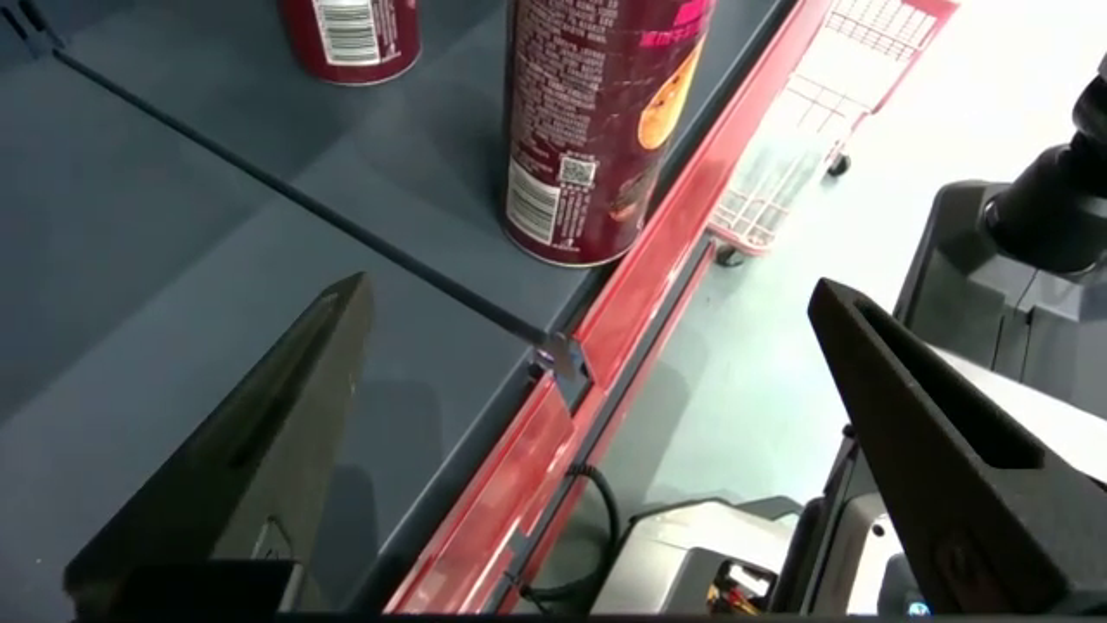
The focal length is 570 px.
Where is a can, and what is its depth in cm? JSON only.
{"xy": [606, 52], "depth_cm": 16.9}
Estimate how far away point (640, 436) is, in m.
1.200
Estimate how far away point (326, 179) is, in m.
0.263
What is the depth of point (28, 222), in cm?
23.6
